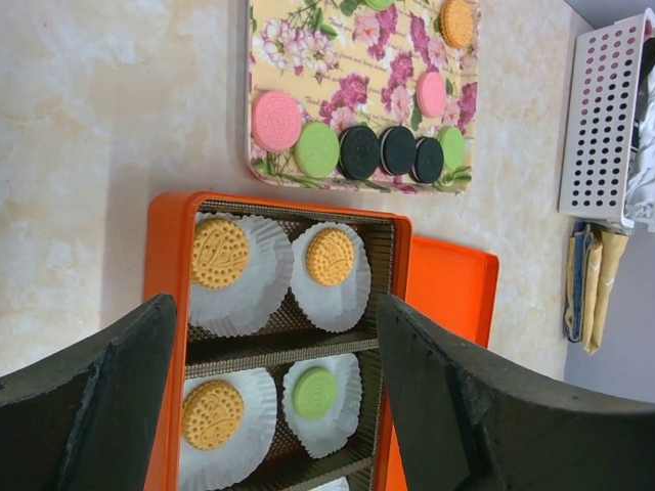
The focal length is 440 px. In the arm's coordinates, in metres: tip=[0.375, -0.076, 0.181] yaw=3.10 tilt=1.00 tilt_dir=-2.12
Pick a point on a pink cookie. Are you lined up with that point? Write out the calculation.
Pink cookie: at (277, 122)
Going straight down, the gripper lands at: (119, 266)
Error right in the image ~ 0.114 m
Error up in the image ~ 0.103 m
Image right, in the arm's axes = (cos(yaw), sin(yaw)) = (cos(3.10), sin(3.10)) = (-0.999, 0.042)
Image up, in the arm's axes = (-sin(yaw), cos(yaw)) = (-0.042, -0.999)
Move = error right * image right + error up * image up = 0.114 * (-0.999, 0.042) + 0.103 * (-0.042, -0.999) = (-0.118, -0.098) m
Target = tip + move = (0.375, -0.076) + (-0.118, -0.098) = (0.257, -0.174) m
Distance to move = sqrt((-0.118)**2 + (-0.098)**2) = 0.153 m
Lined up (within 0.02 m)? 0.153 >= 0.02, so no
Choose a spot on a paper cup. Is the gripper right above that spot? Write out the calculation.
Paper cup: at (332, 304)
Going straight down, the gripper lands at: (119, 266)
Error right in the image ~ 0.180 m
Error up in the image ~ -0.043 m
Image right, in the arm's axes = (cos(yaw), sin(yaw)) = (cos(3.10), sin(3.10)) = (-0.999, 0.042)
Image up, in the arm's axes = (-sin(yaw), cos(yaw)) = (-0.042, -0.999)
Move = error right * image right + error up * image up = 0.180 * (-0.999, 0.042) + (-0.043) * (-0.042, -0.999) = (-0.178, 0.051) m
Target = tip + move = (0.375, -0.076) + (-0.178, 0.051) = (0.197, -0.025) m
Distance to move = sqrt((-0.178)**2 + 0.051**2) = 0.185 m
Lined up (within 0.02 m)? 0.185 >= 0.02, so no
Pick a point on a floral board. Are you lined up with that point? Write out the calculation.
Floral board: at (341, 53)
Going straight down, the gripper lands at: (119, 266)
Error right in the image ~ 0.183 m
Error up in the image ~ 0.170 m
Image right, in the arm's axes = (cos(yaw), sin(yaw)) = (cos(3.10), sin(3.10)) = (-0.999, 0.042)
Image up, in the arm's axes = (-sin(yaw), cos(yaw)) = (-0.042, -0.999)
Move = error right * image right + error up * image up = 0.183 * (-0.999, 0.042) + 0.170 * (-0.042, -0.999) = (-0.190, -0.162) m
Target = tip + move = (0.375, -0.076) + (-0.190, -0.162) = (0.185, -0.238) m
Distance to move = sqrt((-0.190)**2 + (-0.162)**2) = 0.250 m
Lined up (within 0.02 m)? 0.250 >= 0.02, so no
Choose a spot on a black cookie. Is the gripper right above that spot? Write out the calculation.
Black cookie: at (358, 140)
Going straight down, the gripper lands at: (119, 266)
Error right in the image ~ 0.196 m
Error up in the image ~ 0.097 m
Image right, in the arm's axes = (cos(yaw), sin(yaw)) = (cos(3.10), sin(3.10)) = (-0.999, 0.042)
Image up, in the arm's axes = (-sin(yaw), cos(yaw)) = (-0.042, -0.999)
Move = error right * image right + error up * image up = 0.196 * (-0.999, 0.042) + 0.097 * (-0.042, -0.999) = (-0.200, -0.089) m
Target = tip + move = (0.375, -0.076) + (-0.200, -0.089) = (0.175, -0.165) m
Distance to move = sqrt((-0.200)**2 + (-0.089)**2) = 0.219 m
Lined up (within 0.02 m)? 0.219 >= 0.02, so no
